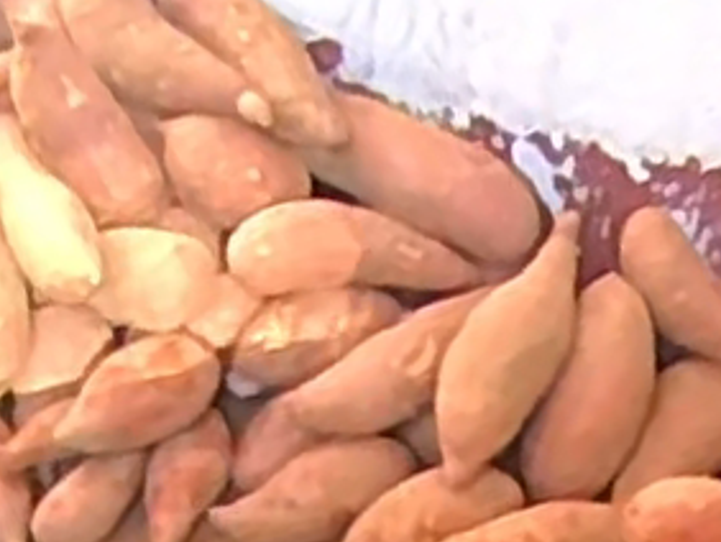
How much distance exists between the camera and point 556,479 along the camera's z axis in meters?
0.84

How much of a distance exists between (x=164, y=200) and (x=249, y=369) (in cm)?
10.7

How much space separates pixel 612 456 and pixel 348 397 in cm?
13.6

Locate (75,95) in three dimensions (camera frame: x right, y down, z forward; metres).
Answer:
(-0.153, -0.094, 0.870)

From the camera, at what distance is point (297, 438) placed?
2.748ft

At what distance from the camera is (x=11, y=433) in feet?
2.77

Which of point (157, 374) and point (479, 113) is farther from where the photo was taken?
point (479, 113)

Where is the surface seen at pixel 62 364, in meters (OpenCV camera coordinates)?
(-0.164, 0.051, 0.889)

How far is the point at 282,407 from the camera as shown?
836mm

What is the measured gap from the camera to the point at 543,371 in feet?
2.70

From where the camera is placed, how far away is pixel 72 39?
2.932ft

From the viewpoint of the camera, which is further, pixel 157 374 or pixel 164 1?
pixel 164 1

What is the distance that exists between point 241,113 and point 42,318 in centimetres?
15.4

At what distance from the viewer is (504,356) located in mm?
812

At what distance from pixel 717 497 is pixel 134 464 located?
0.28m

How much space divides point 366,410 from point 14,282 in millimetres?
200

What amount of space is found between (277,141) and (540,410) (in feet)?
0.65

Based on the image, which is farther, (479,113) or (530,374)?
(479,113)

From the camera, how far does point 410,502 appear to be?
809 millimetres

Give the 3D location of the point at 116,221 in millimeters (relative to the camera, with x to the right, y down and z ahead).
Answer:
(-135, -28, 893)

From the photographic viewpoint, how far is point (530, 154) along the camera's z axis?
915 mm
